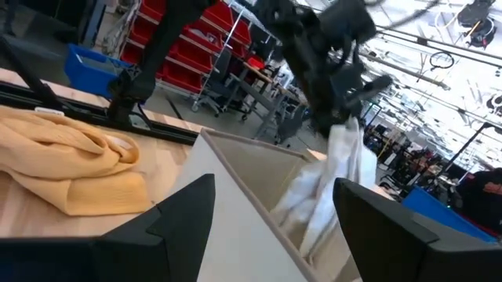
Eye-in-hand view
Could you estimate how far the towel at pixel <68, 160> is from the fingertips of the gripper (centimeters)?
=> 41.0 cm in a straight line.
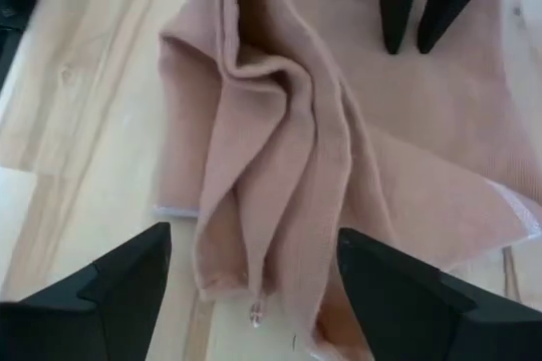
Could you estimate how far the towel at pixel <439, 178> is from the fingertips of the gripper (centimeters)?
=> 12.6 cm in a straight line.
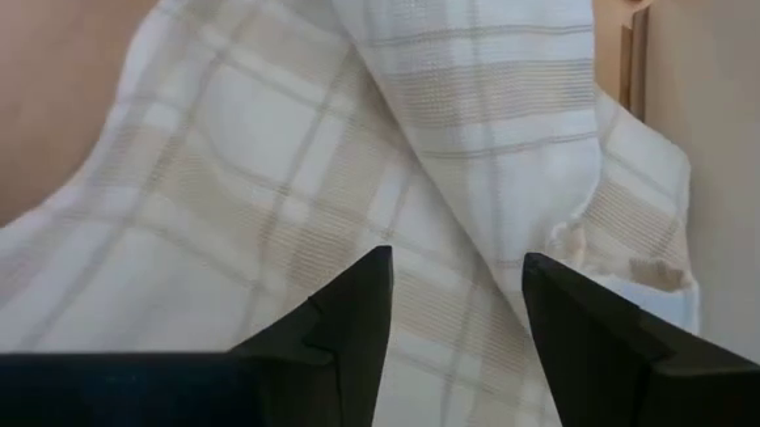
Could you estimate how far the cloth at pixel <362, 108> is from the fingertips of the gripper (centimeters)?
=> 9.8 cm in a straight line.
